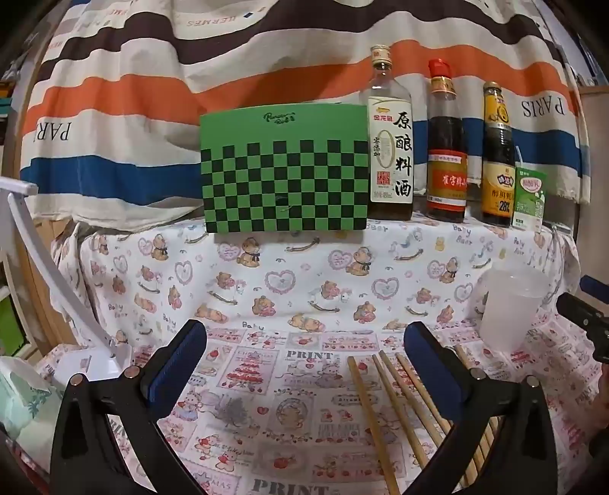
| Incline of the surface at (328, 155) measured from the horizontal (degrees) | 86 |
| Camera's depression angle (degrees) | 15 |
